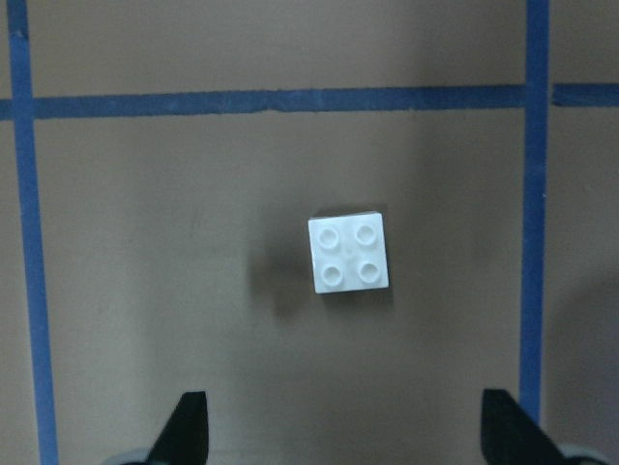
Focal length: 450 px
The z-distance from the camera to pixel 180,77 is 20.5 cm.
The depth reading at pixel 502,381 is 21.2 cm.
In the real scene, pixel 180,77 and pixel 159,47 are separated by 1.6 cm, point to point.
